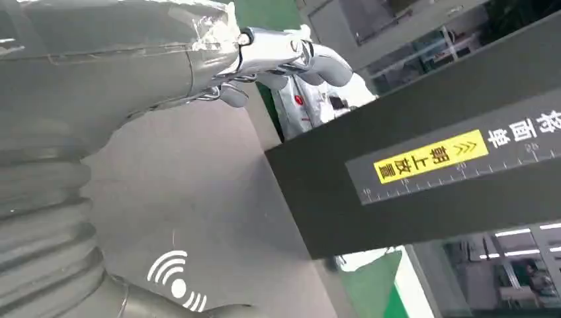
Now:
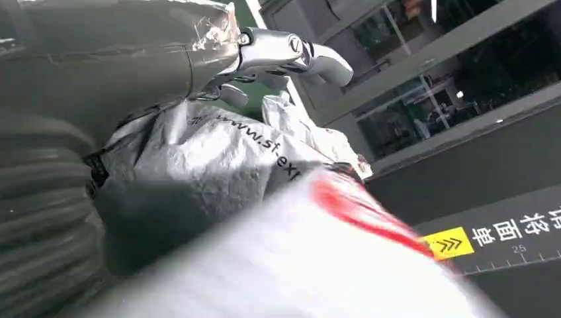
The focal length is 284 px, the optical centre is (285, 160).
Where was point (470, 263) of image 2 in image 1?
[482, 164]
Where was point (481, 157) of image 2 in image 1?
[505, 59]
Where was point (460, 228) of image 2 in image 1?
[477, 131]
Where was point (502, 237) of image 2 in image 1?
[517, 137]
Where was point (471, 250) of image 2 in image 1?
[485, 152]
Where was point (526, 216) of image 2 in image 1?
[542, 115]
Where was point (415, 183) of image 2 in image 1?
[437, 90]
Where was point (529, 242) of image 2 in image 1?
[543, 141]
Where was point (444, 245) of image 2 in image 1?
[460, 149]
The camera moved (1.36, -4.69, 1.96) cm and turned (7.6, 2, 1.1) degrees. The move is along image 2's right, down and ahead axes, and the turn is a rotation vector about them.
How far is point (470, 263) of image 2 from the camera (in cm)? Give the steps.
In image 1: (482, 164)
Lens distortion: small
Without the rotation = (482, 164) rotated by (-7.6, -2, -1.1) degrees = (470, 198)
Shift in y = 198 - 263 = -65 px
Pixels from centre = 198 - 160 = 38 px
Depth = (focal length × move down - pixels from centre × move ahead) / shift = (284 × (-4.69) - 38 × 1.96) / (-65) = (-1331.96 - 74.48) / (-65) = -1406.44 / (-65) = 21.6 cm
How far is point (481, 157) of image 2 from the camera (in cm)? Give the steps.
In image 1: (505, 59)
Lens distortion: small
Without the rotation = (505, 59) rotated by (-7.6, -2, -1.1) degrees = (480, 98)
Shift in y = 98 - 157 = -59 px
Pixels from centre = 98 - 160 = -62 px
Depth = (focal length × move down - pixels from centre × move ahead) / shift = (284 × (-4.69) - (-62) × 1.96) / (-59) = (-1331.96 - (-121.52)) / (-59) = -1210.44 / (-59) = 20.5 cm
